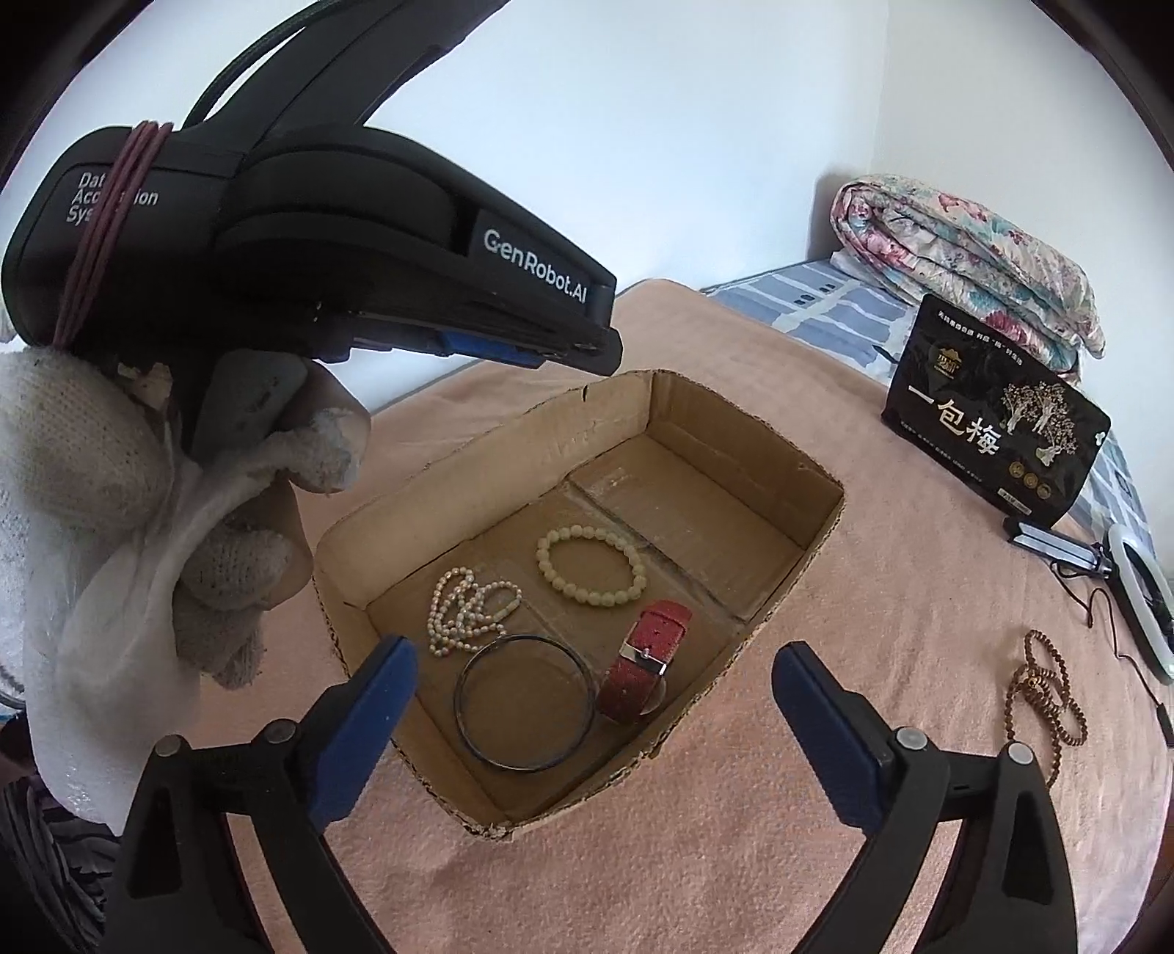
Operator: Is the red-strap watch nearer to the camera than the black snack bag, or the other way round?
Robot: Should be the red-strap watch.
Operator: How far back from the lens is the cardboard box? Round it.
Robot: The camera is 12 inches from the cardboard box.
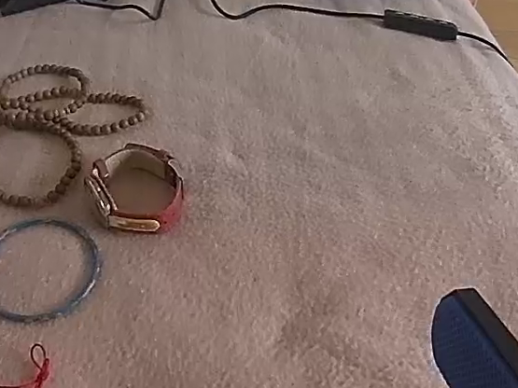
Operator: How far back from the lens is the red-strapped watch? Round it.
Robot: The camera is 14 inches from the red-strapped watch.
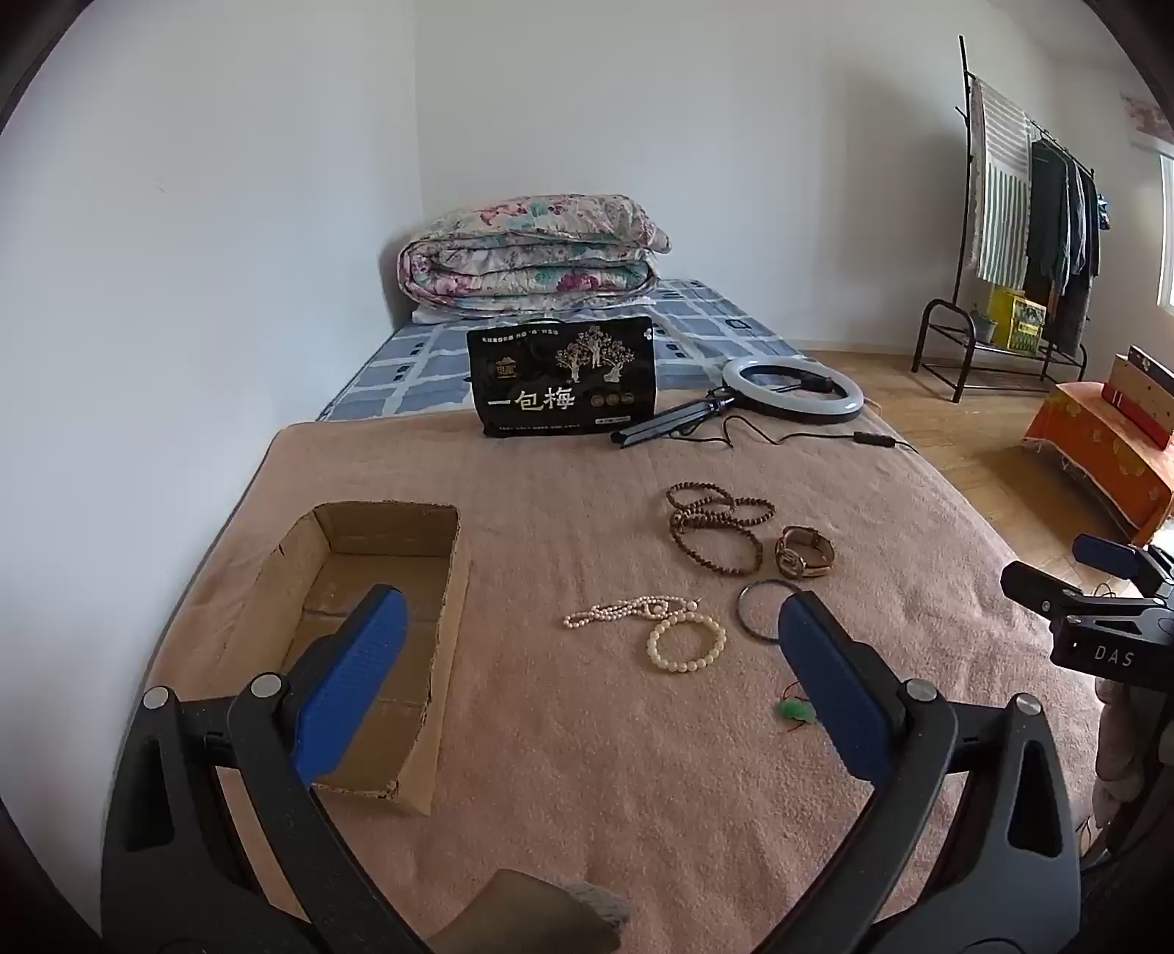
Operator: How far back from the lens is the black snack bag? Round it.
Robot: The camera is 23 inches from the black snack bag.
